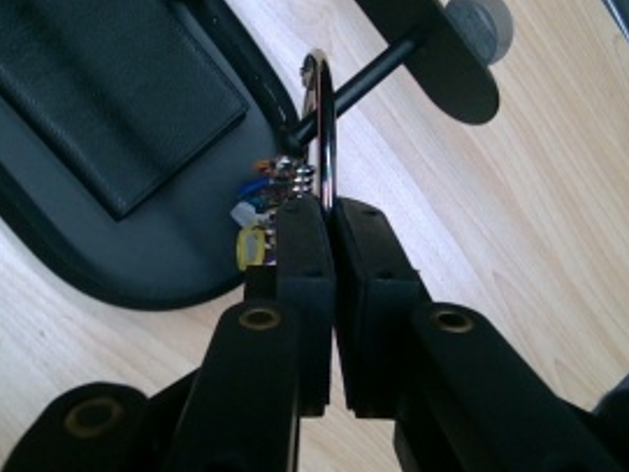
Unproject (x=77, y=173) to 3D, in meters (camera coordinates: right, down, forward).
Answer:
(-0.126, -0.033, 0.259)

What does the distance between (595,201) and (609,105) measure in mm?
65

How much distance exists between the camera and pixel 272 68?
0.968 ft

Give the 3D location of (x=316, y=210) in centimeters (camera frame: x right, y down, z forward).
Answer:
(0.0, -0.6, 11.4)

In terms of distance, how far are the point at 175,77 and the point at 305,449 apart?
0.232m

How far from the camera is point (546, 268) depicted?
1.129ft

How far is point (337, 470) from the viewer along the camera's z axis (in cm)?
31.6

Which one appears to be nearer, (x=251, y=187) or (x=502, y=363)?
(x=502, y=363)

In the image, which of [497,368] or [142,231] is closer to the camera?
[497,368]

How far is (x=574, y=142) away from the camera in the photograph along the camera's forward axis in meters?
0.345

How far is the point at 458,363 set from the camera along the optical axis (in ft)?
0.214

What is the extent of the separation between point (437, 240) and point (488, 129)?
79mm

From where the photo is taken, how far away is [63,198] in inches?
10.55

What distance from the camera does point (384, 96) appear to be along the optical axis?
12.28 inches

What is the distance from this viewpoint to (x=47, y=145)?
0.843 ft

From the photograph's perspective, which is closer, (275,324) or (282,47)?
(275,324)
